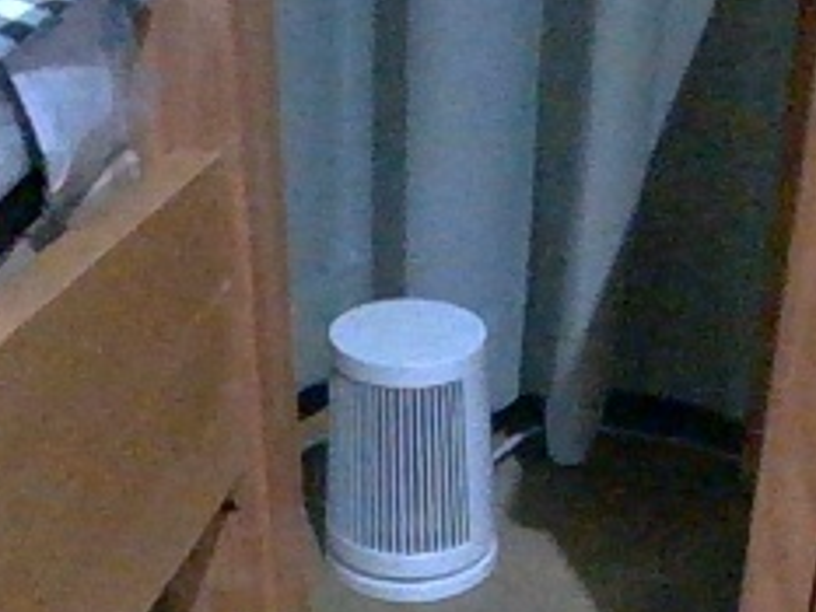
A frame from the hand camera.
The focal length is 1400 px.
- Could a parallel gripper set to 10 inches close around the small white ribbed heater?
- yep
- Please tell me how long the small white ribbed heater is. Roughly is fine.
- Roughly 8 inches at its longest.
- the depth at the small white ribbed heater? Roughly is fine.
- That's 37 inches.
